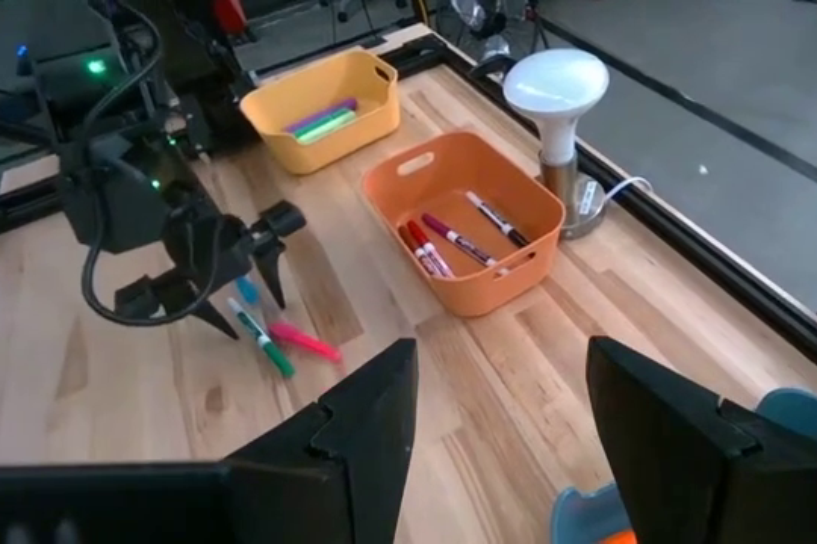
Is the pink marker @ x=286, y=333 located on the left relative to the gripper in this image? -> Yes
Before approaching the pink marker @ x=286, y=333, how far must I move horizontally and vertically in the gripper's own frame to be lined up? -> It's 190 millimetres left and 177 millimetres down in the gripper's frame.
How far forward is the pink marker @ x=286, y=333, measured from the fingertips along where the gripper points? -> Roughly 348 millimetres ahead of the tips.
